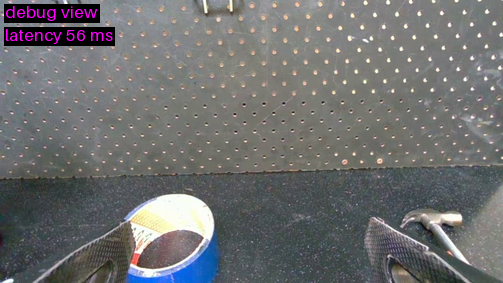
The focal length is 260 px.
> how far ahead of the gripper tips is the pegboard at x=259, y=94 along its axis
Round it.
25 cm
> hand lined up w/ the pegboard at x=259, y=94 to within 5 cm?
Yes
